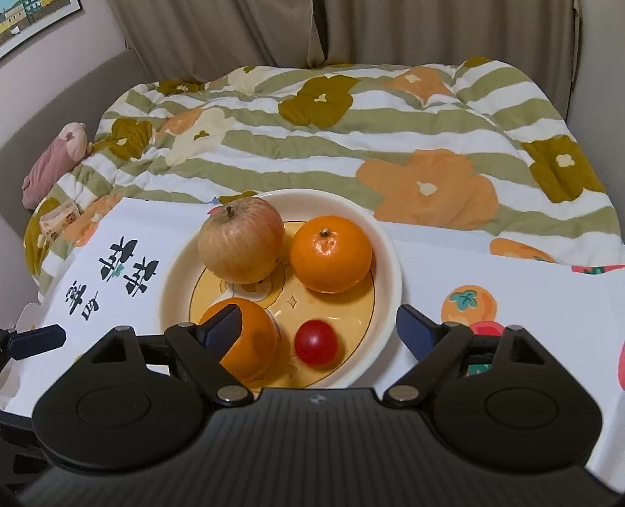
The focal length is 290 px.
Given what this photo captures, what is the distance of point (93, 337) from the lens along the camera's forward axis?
0.811ft

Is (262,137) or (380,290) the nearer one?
(380,290)

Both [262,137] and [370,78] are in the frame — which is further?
[370,78]

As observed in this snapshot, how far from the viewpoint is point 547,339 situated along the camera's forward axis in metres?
0.167

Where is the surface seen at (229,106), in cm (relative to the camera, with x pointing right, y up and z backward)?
(-30.6, 47.2, -91.9)

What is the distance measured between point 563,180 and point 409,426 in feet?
2.225

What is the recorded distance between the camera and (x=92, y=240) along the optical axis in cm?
35.8

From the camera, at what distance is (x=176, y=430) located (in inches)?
1.63

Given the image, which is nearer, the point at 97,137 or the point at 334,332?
the point at 334,332

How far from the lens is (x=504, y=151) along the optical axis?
1.674ft

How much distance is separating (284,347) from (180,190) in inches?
25.65

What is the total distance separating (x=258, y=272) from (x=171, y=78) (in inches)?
65.24

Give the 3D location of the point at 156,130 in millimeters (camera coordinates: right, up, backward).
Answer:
(-633, 434, -975)

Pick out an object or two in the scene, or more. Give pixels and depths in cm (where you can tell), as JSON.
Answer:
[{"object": "small red tomato", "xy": [316, 343], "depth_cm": 18.2}, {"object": "striped flowered quilt", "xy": [351, 148], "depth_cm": 66.0}, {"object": "apple", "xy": [241, 245], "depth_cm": 20.9}, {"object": "pink soft toy", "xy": [54, 164]}, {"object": "cream plate", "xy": [392, 281], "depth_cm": 19.6}, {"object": "small packet", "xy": [58, 220]}]

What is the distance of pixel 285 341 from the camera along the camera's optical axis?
211 mm

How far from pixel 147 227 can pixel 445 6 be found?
1175mm

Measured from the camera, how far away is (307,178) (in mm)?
619

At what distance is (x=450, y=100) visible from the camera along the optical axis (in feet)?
2.330
